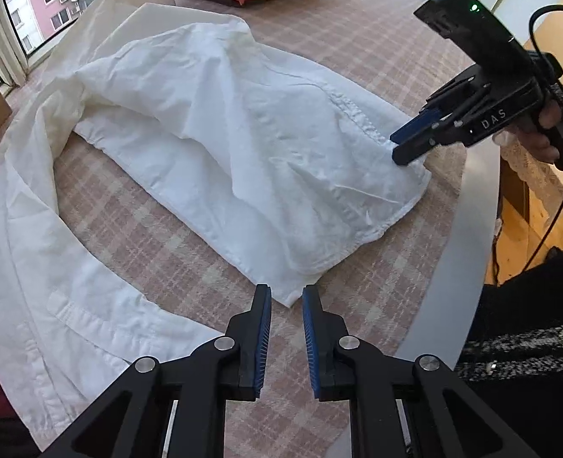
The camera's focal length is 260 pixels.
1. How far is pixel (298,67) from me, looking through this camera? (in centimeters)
Somewhere near 28 cm.
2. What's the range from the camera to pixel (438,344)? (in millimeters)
185 mm.
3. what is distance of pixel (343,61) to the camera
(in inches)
Roughly 12 in.
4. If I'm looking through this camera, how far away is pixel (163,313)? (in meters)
Close to 0.17 m.
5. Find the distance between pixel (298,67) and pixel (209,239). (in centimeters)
My estimate is 23 cm.
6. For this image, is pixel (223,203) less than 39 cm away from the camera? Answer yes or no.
Yes
